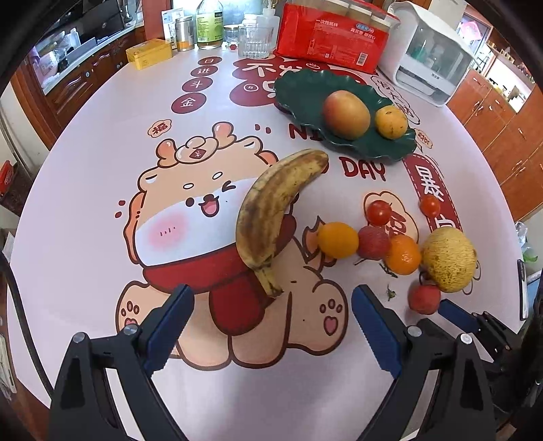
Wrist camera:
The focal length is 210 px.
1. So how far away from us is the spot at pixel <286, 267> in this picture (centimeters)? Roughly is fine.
18 cm
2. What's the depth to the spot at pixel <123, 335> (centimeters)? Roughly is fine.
6 cm
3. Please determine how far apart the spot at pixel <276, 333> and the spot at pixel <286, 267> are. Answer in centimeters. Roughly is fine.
6 cm
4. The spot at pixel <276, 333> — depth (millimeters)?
152 mm
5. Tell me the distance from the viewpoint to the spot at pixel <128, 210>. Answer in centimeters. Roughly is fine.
18 cm
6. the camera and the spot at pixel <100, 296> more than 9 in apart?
no
